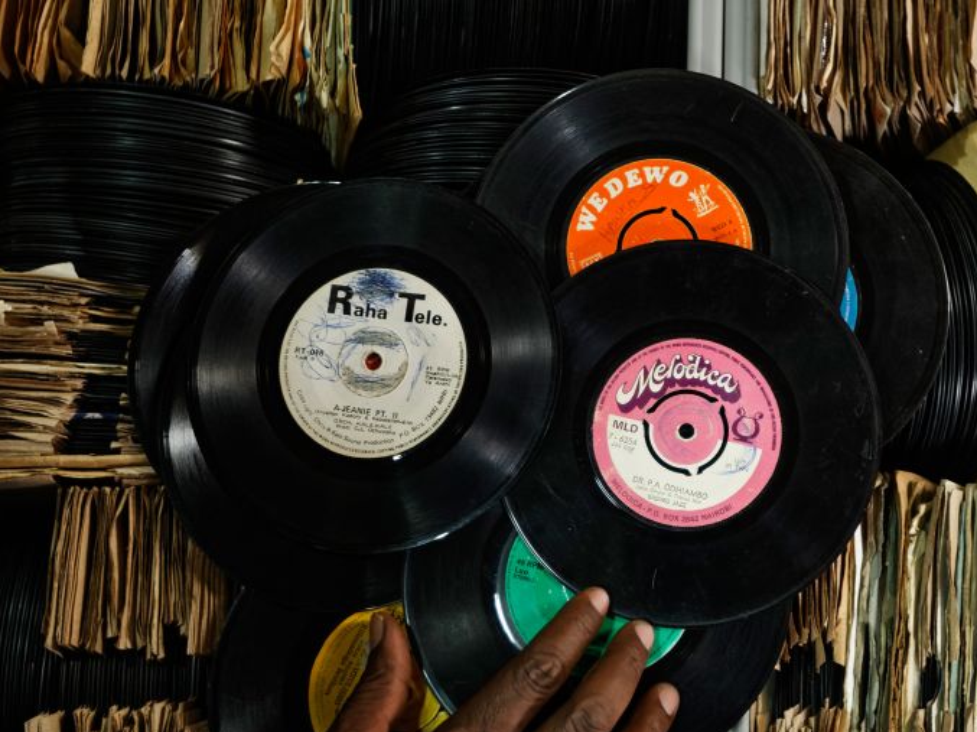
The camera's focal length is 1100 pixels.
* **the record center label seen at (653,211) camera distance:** 0.544 m
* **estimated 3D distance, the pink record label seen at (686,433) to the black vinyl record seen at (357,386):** 0.154 m
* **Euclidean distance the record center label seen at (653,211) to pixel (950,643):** 0.272 m
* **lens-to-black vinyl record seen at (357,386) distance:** 0.510 m
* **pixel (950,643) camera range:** 0.579 m
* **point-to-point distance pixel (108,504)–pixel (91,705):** 0.105 m
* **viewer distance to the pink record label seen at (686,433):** 0.521 m
